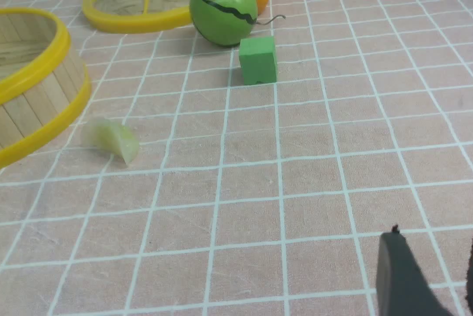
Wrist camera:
- Quick check: how far is the dumpling at <112, 138> from the steamer at <31, 87>?
- 3.3 inches
- Does a 2.8 inches opening suffice to grasp the dumpling at <112, 138> across its width?
- Yes
